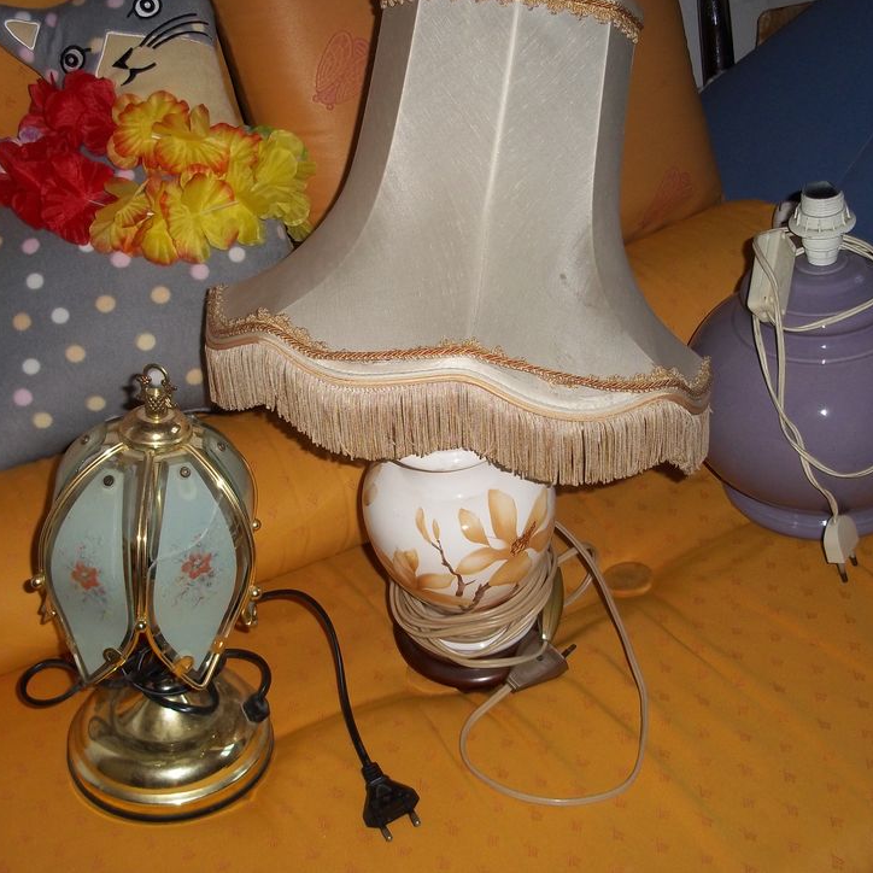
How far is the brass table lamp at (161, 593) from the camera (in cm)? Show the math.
Edge pixels: (147, 365), (181, 818)
Actual span ≈ 25.1 cm
Span in pixels = √((181 - 147)² + (818 - 365)²) = 454 px
Focal length ≈ 1250 px
Distance from the camera = focal length · actual span / span in pixels = 1250 · 25.1 / 454 = 69.1 cm
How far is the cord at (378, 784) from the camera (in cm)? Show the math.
Edge pixels: (21, 676), (419, 823)
Actual span ≈ 25.7 cm
Span in pixels = √((419 - 21)² + (823 - 676)²) = 424 px
Distance from the camera = focal length · actual span / span in pixels = 1250 · 25.7 / 424 = 75.8 cm
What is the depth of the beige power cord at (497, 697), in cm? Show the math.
Edge pixels: (558, 524), (558, 808)
Actual span ≈ 17.8 cm
Span in pixels = 808 - 524 = 284 px
Distance from the camera = focal length · actual span / span in pixels = 1250 · 17.8 / 284 = 78.3 cm
